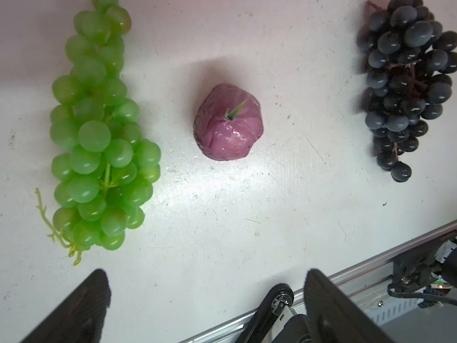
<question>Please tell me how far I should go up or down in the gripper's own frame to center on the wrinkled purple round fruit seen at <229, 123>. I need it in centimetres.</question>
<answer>up: 2.5</answer>
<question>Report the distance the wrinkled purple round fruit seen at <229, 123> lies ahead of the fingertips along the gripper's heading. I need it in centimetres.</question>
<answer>10.3</answer>
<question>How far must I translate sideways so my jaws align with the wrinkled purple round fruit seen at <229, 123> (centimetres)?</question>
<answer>right: 1.8</answer>
